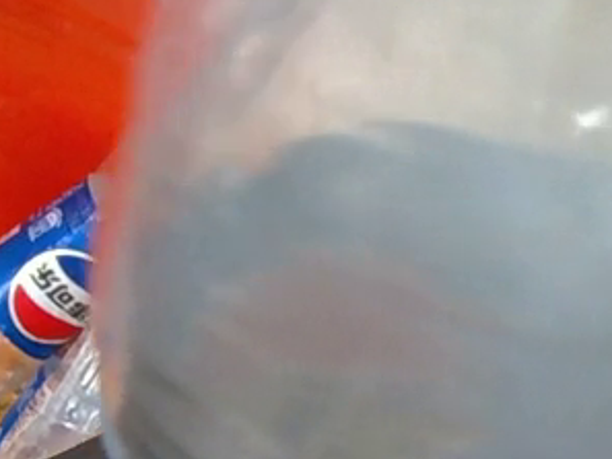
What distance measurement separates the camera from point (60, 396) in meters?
0.402

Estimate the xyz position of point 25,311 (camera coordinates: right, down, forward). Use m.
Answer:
(-0.122, 0.039, 0.441)

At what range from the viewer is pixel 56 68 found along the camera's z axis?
45.6cm

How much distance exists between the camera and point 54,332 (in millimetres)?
447

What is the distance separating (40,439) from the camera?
1.307 feet

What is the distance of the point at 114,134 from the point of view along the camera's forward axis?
48.7cm

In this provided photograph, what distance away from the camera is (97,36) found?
1.568 feet

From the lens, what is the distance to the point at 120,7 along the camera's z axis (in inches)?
20.22

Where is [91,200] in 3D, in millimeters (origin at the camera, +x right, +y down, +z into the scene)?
(-91, -12, 435)

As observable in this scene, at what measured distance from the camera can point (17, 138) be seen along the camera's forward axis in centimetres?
46.3

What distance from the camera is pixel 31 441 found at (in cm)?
40.0
